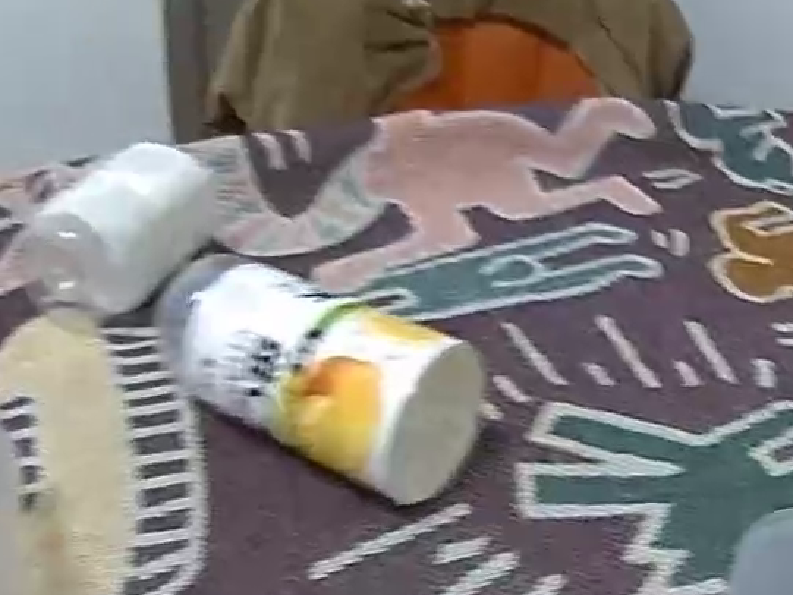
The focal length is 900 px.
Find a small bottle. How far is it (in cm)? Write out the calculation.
Location: (356, 389)
Endpoints: (281, 441), (353, 300)
Size in pixels = √((353 - 281)² + (441 - 300)²) = 158 px
True size ≈ 5.9 cm
Distance from the camera = focal length × true size / size in pixels = 900 × 5.9 / 158 = 33.6 cm
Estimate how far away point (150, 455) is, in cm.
34.6
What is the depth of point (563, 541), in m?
0.327
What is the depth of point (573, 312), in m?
0.461
